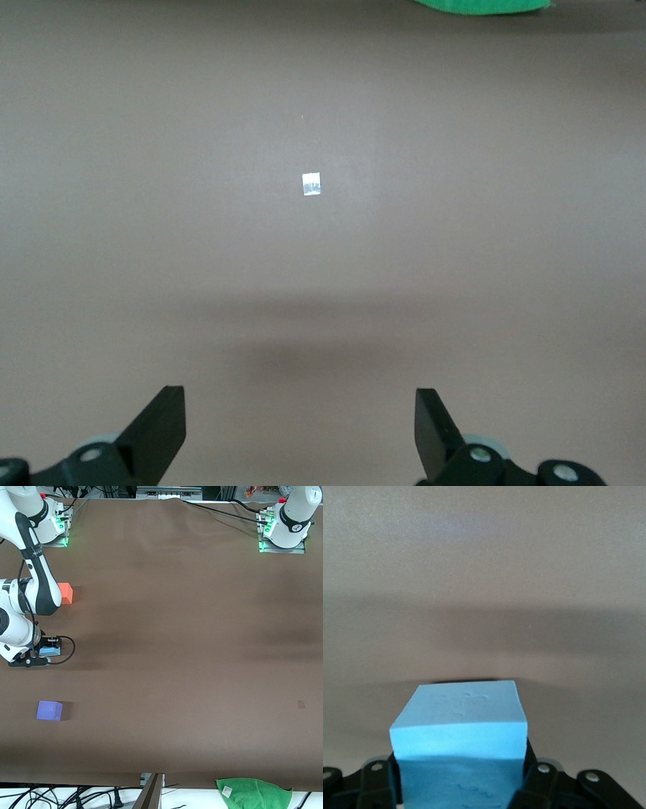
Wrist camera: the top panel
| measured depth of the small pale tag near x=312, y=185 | 551 millimeters. |
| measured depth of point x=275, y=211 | 553 millimeters. |
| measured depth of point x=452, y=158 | 552 millimeters. |
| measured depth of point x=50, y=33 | 524 millimeters. |
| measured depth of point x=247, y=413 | 577 millimeters. |
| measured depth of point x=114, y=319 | 560 millimeters. |
